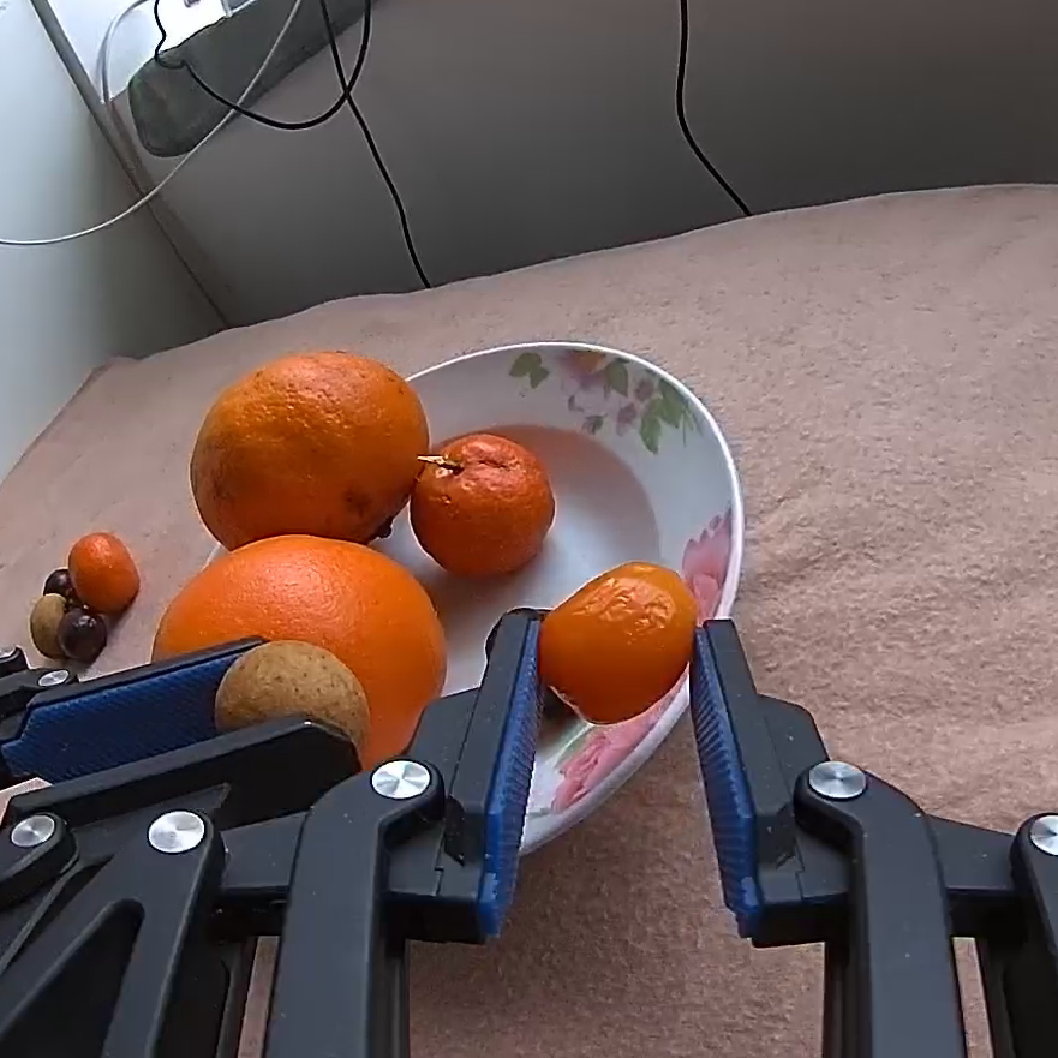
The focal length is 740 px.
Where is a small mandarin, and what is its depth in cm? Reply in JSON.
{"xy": [619, 641], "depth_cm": 11.2}
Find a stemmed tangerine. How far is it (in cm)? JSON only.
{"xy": [482, 504], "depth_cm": 19.5}
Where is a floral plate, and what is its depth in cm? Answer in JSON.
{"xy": [716, 462], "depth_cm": 17.8}
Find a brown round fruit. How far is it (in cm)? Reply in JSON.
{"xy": [293, 693], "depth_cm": 10.2}
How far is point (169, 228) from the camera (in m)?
0.57
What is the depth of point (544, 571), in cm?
20.8
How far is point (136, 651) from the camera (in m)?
0.25
